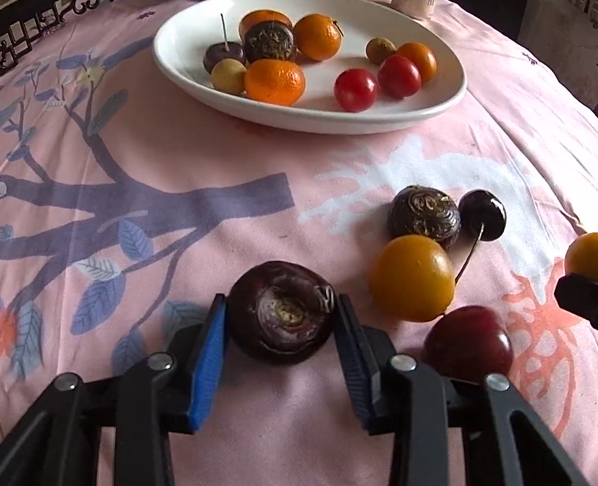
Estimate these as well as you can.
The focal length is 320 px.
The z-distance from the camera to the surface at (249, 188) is 169 millimetres.
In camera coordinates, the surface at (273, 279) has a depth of 118 millimetres.
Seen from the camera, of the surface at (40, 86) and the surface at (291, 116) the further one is the surface at (40, 86).
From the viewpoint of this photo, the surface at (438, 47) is 241 millimetres away.
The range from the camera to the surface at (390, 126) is 170 millimetres.
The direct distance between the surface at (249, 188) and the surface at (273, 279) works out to 68 millimetres.
